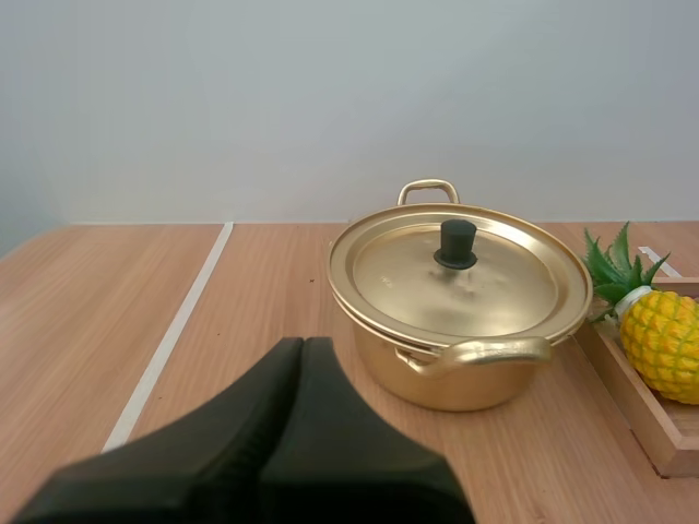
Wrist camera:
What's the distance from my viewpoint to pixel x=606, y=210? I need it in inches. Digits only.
19.2
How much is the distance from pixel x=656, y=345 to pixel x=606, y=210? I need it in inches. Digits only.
11.1
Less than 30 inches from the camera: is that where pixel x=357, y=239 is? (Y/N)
Y
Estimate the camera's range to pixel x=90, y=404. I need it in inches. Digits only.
10.9
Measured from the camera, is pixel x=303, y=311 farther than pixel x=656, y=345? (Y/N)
Y
